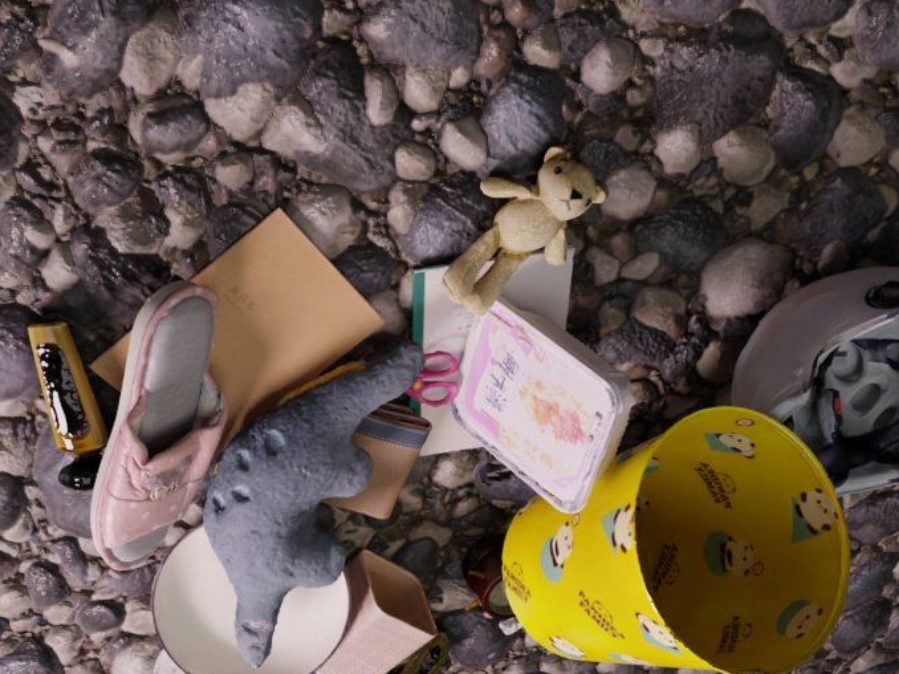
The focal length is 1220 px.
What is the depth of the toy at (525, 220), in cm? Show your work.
Opposite edges: (443, 287), (604, 188)
Actual size across the line of sight ≈ 15.7 cm
Apparent size = √((604 − 443)² + (287 − 188)²) = 189 px
Distance = focal length × actual size / apparent size = 1220 × 15.7 / 189 = 101.3 cm
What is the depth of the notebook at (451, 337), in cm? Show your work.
Opposite edges: (445, 266), (445, 453)
Actual size across the line of sight ≈ 17.2 cm
Apparent size = 453 − 266 = 187 px
Distance = focal length × actual size / apparent size = 1220 × 17.2 / 187 = 112.2 cm
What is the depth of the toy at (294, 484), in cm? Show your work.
Opposite edges: (369, 363), (250, 666)
Actual size across the line of sight ≈ 29.1 cm
Apparent size = √((369 − 250)² + (666 − 363)²) = 326 px
Distance = focal length × actual size / apparent size = 1220 × 29.1 / 326 = 108.9 cm
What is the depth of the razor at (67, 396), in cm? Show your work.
Opposite edges: (54, 322), (90, 489)
Actual size across the line of sight ≈ 14.2 cm
Apparent size = √((90 − 54)² + (489 − 322)²) = 171 px
Distance = focal length × actual size / apparent size = 1220 × 14.2 / 171 = 101.3 cm
